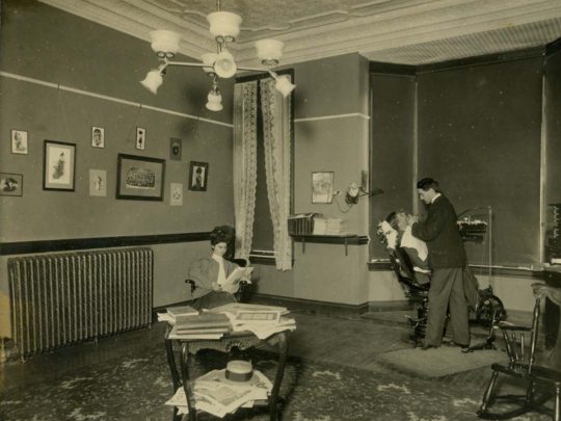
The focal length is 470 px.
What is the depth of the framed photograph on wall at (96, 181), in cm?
562.1
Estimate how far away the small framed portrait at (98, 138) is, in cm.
559.8
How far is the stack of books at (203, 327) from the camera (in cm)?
299.0
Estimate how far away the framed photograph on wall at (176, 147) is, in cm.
667.6
